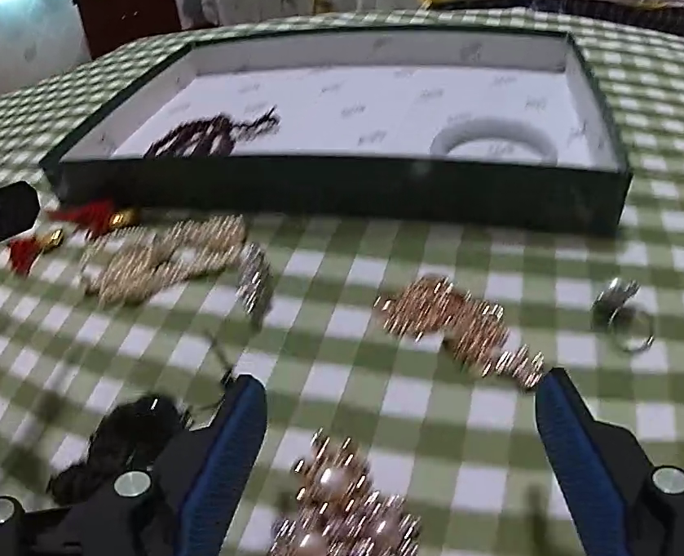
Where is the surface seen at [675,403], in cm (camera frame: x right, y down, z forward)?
(11.4, 4.5, 14.2)

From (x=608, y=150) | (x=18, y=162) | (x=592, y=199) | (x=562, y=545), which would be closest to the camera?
(x=562, y=545)

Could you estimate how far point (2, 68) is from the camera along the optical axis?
2010 mm

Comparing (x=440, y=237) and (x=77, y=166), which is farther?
(x=77, y=166)

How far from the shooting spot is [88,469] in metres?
0.145

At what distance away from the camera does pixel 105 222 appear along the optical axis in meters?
0.256

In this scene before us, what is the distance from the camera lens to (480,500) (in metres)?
0.134

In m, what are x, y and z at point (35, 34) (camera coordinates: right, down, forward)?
(-1.617, -1.203, 1.986)

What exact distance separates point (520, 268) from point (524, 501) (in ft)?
0.337

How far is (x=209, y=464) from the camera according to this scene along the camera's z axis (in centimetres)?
8.6

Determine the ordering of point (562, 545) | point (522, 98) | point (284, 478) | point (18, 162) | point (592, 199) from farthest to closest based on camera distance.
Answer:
1. point (18, 162)
2. point (522, 98)
3. point (592, 199)
4. point (284, 478)
5. point (562, 545)

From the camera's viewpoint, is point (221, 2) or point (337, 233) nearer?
point (337, 233)

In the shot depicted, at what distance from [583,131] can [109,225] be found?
286mm

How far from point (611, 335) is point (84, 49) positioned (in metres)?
2.747

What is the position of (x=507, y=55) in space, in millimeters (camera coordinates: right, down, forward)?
(127, -175, 349)

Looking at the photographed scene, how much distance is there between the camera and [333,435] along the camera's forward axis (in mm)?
158

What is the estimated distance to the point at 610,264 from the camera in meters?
0.195

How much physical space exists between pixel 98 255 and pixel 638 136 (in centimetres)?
33.1

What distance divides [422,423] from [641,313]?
0.099m

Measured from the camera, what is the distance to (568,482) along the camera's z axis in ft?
0.289

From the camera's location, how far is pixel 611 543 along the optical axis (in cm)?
6.3

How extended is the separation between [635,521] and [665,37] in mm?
632

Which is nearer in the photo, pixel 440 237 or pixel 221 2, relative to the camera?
pixel 440 237
